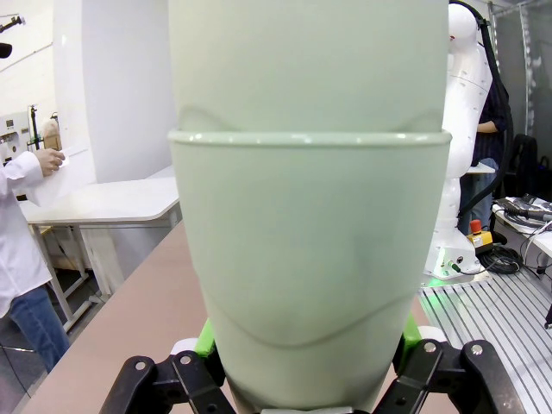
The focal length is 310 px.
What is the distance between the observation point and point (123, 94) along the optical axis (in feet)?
6.448

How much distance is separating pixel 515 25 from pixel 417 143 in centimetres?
454.0

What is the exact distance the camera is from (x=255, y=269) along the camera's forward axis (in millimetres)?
71

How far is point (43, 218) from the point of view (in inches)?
46.34

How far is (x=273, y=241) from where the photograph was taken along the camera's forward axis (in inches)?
2.63

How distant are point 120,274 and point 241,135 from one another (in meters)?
2.303

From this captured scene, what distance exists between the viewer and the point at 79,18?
1387mm

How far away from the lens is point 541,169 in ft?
7.515

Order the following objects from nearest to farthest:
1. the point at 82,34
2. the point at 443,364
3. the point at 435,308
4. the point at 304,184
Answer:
the point at 304,184, the point at 443,364, the point at 435,308, the point at 82,34

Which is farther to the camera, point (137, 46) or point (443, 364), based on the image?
point (137, 46)

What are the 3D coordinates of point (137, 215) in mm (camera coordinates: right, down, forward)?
(-515, 10, 1081)

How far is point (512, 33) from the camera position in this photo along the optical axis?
8.657 feet

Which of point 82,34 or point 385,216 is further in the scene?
point 82,34

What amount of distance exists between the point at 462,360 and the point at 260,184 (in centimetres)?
8.8

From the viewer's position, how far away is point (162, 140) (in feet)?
8.457

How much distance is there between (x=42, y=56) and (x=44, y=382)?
12.613 ft

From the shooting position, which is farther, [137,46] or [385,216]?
[137,46]

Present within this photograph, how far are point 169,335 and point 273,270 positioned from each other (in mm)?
475

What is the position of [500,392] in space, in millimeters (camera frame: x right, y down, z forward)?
(65, 52, 63)

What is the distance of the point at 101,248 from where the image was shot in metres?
1.986

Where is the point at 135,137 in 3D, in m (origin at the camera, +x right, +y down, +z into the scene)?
(-1.064, -0.566, 2.154)

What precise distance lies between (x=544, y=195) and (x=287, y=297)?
132.11 inches

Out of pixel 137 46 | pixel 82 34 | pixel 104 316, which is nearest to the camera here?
pixel 104 316
